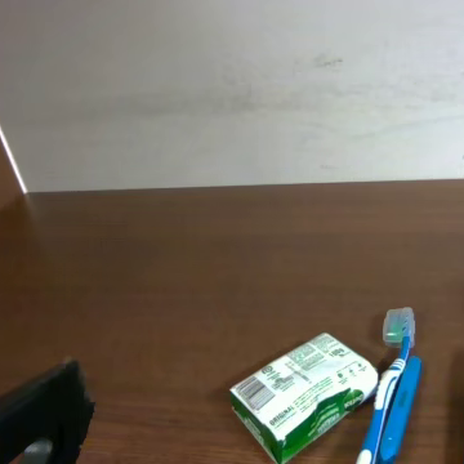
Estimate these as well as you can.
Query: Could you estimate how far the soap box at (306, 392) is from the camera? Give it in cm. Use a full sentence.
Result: The camera sees the soap box at (306, 392) at a depth of 25.9 cm.
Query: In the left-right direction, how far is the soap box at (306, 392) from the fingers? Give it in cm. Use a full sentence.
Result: The side offset from the fingertips to the soap box at (306, 392) works out to 0.8 cm right.
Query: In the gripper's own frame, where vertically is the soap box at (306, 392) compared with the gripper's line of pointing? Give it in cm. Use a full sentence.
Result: On the wrist cam picture, the soap box at (306, 392) is away from where the fingers aim, vertically, by 13.0 cm down.
